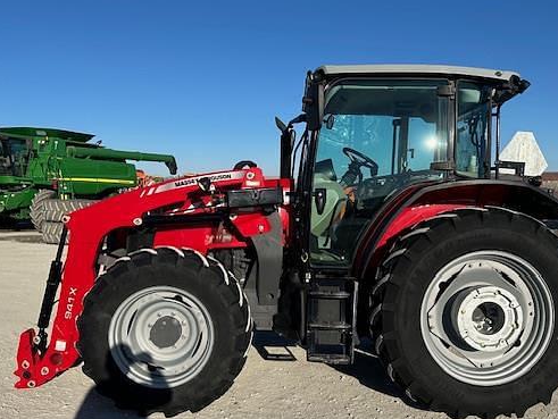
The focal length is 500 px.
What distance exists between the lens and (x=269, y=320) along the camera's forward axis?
3576mm

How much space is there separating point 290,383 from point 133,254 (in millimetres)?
1459

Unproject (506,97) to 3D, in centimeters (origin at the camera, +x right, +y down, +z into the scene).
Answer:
(160, -79, 347)

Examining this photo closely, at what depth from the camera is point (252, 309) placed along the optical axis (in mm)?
3622

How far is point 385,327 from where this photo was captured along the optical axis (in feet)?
9.73

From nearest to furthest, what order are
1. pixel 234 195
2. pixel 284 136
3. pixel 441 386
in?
pixel 441 386 < pixel 234 195 < pixel 284 136

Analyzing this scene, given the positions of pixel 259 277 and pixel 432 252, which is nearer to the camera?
pixel 432 252

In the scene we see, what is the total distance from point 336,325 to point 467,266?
947 mm

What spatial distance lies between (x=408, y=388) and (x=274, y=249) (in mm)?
1317

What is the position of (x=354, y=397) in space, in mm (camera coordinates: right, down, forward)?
(508, 1277, 3307)

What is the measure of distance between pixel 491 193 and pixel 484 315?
847 mm

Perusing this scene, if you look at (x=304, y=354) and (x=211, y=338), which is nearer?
(x=211, y=338)

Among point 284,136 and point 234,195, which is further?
point 284,136

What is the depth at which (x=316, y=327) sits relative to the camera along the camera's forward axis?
3.17 meters

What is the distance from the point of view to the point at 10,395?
338cm

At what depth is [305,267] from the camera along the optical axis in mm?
3464

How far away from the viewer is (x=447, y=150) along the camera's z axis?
3.37 metres

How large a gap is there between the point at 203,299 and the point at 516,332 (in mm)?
2017

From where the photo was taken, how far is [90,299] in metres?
3.13

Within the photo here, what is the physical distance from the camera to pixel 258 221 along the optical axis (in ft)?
11.9

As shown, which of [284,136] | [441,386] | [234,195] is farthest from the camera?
[284,136]

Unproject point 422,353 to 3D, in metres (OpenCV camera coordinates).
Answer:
(0.87, 0.88, 2.97)

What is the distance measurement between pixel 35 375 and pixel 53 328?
33cm
